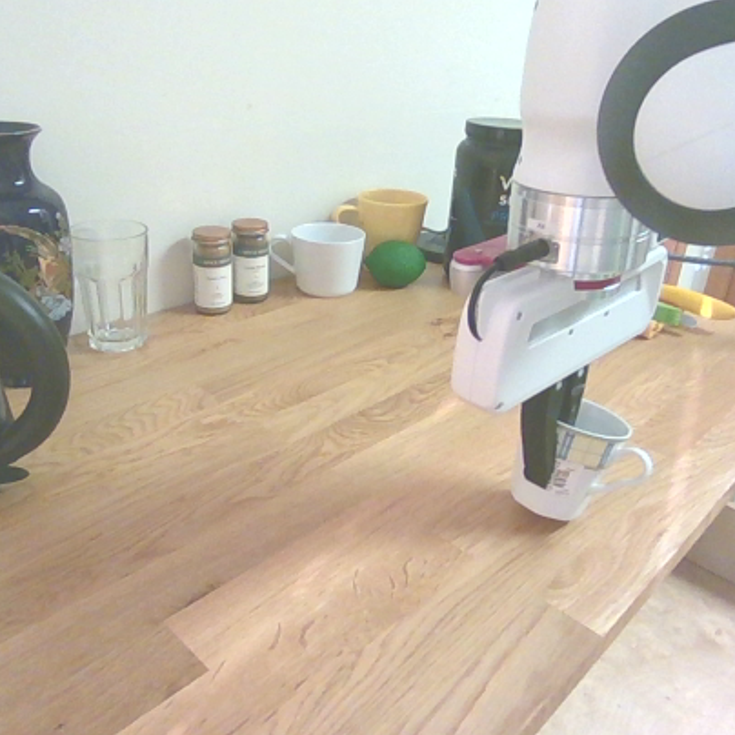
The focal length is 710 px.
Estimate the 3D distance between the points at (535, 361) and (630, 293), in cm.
11.2
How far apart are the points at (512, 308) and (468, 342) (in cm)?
3.5
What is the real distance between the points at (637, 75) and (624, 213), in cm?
12.4
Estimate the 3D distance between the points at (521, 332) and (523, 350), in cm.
1.4
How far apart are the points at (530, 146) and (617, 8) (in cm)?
8.5
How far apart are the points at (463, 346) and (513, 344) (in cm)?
3.0
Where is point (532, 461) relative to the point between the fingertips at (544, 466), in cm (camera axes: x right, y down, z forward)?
-1.1, -0.5, -0.5
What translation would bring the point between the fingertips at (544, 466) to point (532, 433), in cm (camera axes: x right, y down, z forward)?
-1.5, -2.7, -2.0
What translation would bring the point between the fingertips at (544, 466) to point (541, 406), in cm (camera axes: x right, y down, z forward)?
-1.5, -4.9, -4.0
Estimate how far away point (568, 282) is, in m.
0.433
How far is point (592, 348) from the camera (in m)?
0.482
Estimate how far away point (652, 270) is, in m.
0.504
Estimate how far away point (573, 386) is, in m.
0.498
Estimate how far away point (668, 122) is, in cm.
28.5
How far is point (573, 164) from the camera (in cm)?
40.3
